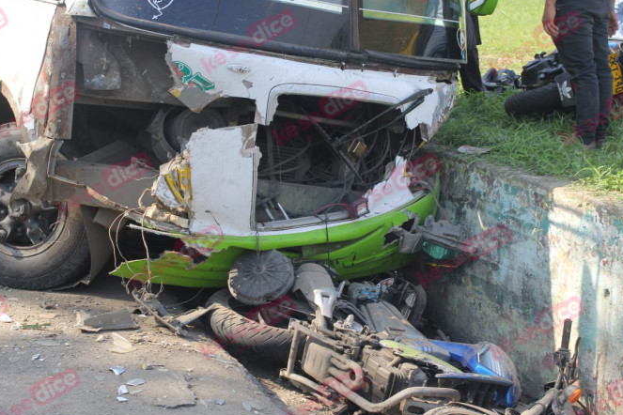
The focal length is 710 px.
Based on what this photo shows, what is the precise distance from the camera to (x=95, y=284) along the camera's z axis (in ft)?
15.6

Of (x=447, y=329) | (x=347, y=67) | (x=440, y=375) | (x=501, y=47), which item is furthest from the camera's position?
(x=501, y=47)

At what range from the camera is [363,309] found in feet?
14.7

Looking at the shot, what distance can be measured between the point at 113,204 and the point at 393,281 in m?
1.98

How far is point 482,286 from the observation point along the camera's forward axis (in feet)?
15.9

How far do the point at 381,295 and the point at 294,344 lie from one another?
96 centimetres

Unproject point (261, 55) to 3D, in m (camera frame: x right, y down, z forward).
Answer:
(-0.29, -0.88, 4.12)

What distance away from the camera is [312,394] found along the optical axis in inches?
159

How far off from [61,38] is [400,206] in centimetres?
233

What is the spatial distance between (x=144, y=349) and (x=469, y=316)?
2.33 m

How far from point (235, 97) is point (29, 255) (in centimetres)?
161

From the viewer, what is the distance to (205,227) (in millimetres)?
4008

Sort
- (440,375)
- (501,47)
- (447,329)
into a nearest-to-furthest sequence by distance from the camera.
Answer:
(440,375) → (447,329) → (501,47)

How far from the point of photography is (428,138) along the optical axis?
4834mm

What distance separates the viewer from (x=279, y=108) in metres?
4.57

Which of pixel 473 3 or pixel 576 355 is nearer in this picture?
pixel 576 355

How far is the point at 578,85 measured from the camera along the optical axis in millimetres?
5148

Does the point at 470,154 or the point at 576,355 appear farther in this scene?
the point at 470,154

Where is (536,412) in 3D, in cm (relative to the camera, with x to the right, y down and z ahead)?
(111, 102, 355)

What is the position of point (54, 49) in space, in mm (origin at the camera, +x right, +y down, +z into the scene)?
(-1375, -849, 3794)

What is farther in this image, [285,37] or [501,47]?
[501,47]

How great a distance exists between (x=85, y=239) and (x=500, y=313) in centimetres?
268

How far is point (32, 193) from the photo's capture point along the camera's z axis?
12.9ft
